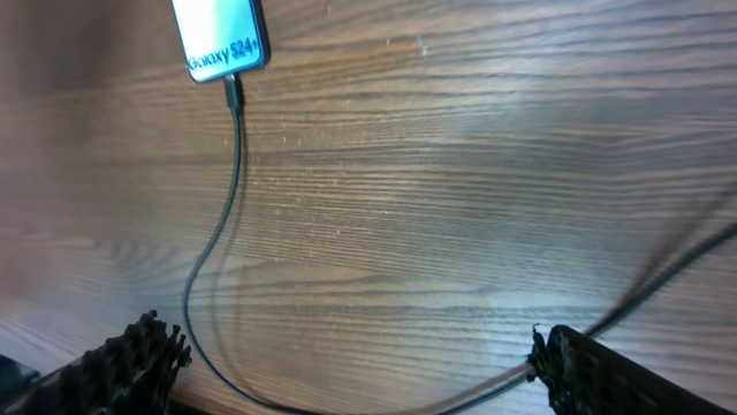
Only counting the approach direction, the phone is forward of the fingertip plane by 213 mm.
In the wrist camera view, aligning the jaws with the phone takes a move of 101 mm left and 78 mm up.
